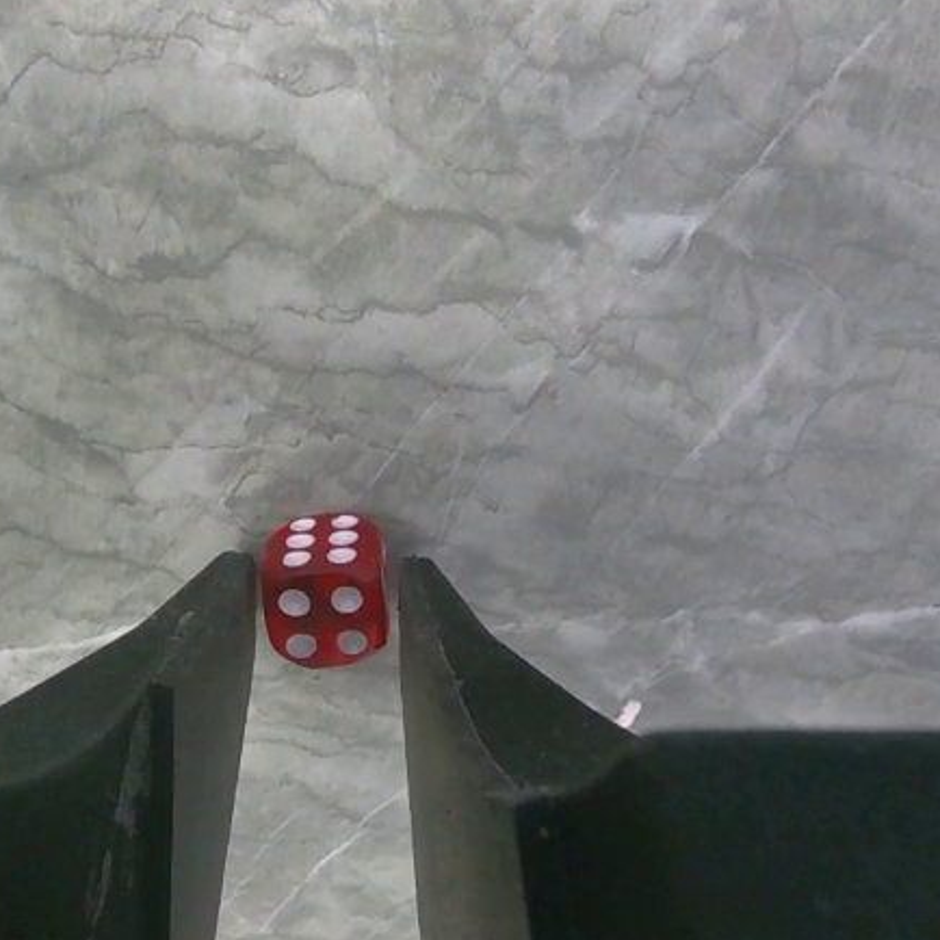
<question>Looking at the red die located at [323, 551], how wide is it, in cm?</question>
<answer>About 1.8 centimeters</answer>
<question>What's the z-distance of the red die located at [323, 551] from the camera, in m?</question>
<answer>About 0.139 meters</answer>
